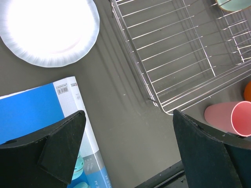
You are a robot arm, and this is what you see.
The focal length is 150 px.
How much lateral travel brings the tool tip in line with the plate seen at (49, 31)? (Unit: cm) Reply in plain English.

Something like 18cm left.

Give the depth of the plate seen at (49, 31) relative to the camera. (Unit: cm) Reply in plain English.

Somewhere near 35cm.

